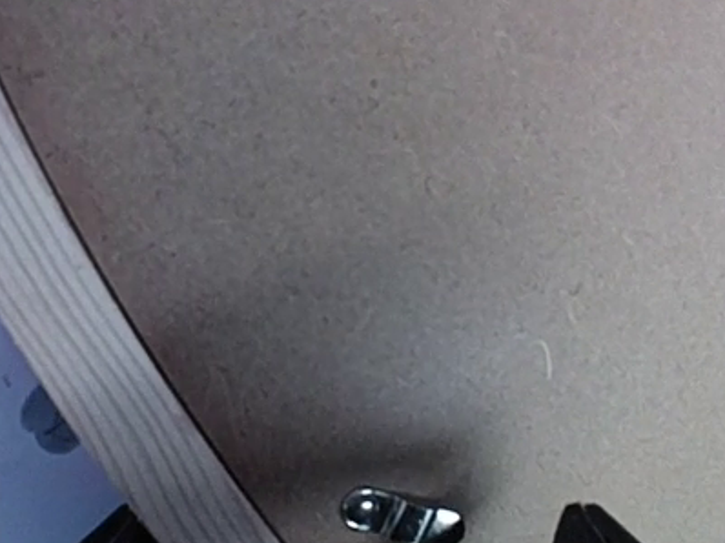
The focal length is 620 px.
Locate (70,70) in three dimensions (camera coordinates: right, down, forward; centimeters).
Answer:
(-4.5, -3.0, 8.5)

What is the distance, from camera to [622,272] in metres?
0.13

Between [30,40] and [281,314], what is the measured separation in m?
0.06

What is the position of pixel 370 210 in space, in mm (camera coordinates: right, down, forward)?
(1, -10, 105)

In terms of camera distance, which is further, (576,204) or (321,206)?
(576,204)

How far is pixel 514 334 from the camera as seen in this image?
0.386 feet

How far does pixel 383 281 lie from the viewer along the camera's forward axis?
10.6 centimetres

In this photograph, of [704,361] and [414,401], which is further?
[704,361]

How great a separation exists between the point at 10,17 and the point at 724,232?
167 mm

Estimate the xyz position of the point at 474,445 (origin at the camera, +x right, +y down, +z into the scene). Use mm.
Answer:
(21, 33, 115)

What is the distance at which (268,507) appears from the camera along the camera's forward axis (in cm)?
9.9

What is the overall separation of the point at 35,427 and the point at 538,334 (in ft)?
0.31

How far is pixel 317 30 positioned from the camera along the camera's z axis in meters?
0.10

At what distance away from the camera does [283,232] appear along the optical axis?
0.10 m

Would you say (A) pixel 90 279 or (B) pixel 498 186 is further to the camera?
(B) pixel 498 186

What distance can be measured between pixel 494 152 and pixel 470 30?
0.02 meters

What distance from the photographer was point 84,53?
3.36 inches

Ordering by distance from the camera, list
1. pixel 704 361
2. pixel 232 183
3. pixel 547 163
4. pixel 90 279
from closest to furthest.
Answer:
pixel 90 279 → pixel 232 183 → pixel 547 163 → pixel 704 361

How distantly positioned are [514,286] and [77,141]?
8.2 centimetres

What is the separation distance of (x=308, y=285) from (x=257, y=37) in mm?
42

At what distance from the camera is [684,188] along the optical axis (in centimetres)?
13.8

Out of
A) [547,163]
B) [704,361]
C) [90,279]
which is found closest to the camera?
[90,279]

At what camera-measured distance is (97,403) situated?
0.247 feet
